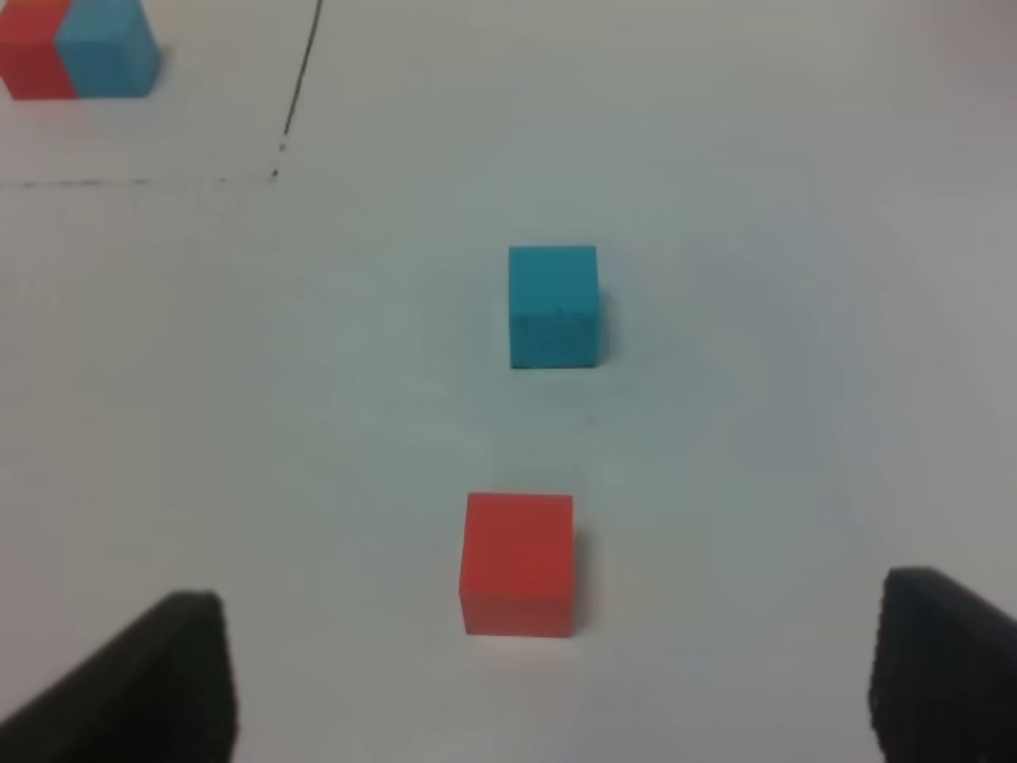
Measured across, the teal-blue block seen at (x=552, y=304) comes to 0.04 m.
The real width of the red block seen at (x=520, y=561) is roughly 0.04 m.
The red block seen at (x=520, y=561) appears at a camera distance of 0.32 m.
